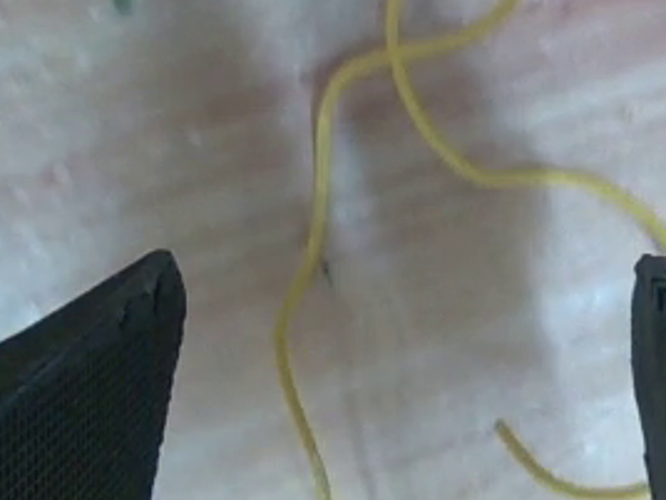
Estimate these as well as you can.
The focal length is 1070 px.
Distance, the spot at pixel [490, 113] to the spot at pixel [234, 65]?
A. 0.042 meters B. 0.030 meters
A. 0.042 meters
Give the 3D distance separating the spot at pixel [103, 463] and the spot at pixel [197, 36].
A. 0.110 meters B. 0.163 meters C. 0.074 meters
C. 0.074 meters
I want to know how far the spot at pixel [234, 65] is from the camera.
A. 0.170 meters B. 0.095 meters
A. 0.170 meters
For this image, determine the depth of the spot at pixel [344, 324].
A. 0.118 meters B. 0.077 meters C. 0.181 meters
C. 0.181 meters
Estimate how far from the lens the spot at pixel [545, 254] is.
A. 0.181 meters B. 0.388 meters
A. 0.181 meters
